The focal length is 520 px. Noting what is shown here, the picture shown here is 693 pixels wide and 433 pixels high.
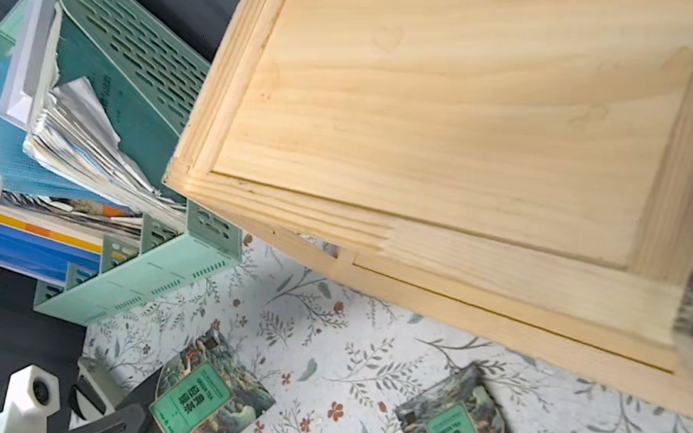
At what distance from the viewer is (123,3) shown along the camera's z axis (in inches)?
22.57

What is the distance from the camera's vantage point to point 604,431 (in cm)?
36.6

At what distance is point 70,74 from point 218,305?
0.287 m

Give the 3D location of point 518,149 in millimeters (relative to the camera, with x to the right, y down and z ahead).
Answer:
(72, -26, 237)

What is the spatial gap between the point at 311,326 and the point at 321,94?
27.2 centimetres

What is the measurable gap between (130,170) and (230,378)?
267mm

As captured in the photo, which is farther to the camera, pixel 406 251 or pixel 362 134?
pixel 362 134

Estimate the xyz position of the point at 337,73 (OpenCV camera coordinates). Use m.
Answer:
(-0.008, -0.080, 0.322)

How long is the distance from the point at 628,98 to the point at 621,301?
78 mm

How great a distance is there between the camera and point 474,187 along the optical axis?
241 millimetres

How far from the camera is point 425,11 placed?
299 millimetres

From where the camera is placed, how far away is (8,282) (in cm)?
69.9

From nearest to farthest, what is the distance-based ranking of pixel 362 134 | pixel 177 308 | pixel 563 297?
pixel 563 297 < pixel 362 134 < pixel 177 308

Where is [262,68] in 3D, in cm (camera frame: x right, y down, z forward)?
(-6.2, -9.6, 36.5)

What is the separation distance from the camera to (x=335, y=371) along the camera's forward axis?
492 millimetres

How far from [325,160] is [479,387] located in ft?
0.734

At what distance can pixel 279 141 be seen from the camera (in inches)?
12.88

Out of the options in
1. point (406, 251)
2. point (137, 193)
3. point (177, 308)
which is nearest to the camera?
point (406, 251)

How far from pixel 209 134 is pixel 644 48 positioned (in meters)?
0.251

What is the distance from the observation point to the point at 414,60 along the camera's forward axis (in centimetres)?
29.1

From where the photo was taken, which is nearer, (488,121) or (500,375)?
(488,121)

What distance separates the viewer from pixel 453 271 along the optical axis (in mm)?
230
